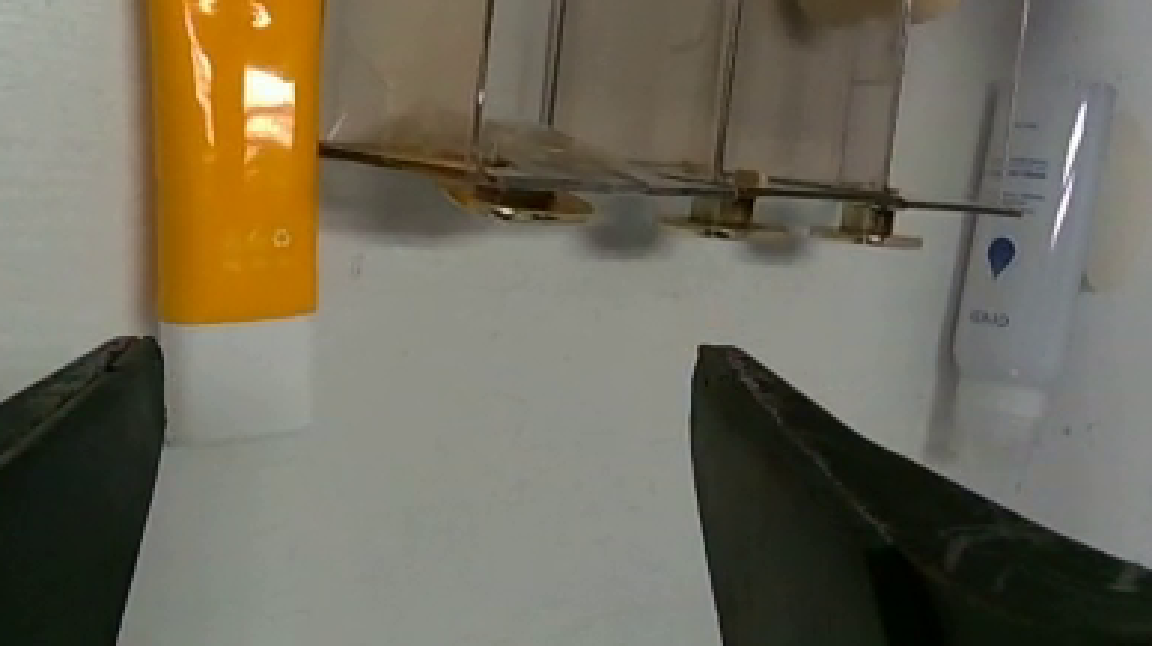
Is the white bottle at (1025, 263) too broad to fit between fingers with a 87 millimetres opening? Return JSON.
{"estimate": false}

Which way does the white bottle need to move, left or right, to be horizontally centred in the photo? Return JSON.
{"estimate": "left"}

